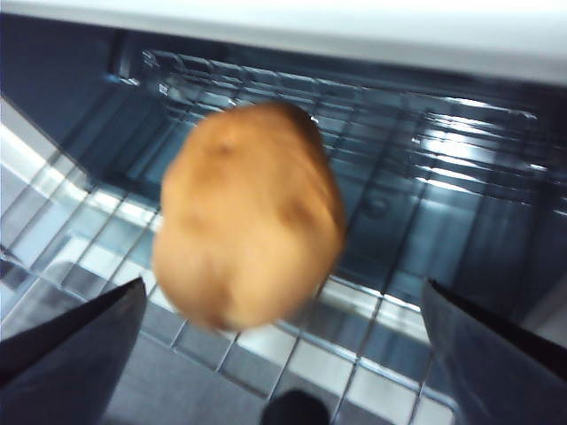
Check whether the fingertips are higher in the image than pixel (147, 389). yes
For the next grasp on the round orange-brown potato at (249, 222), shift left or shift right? left
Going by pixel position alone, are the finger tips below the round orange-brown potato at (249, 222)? yes
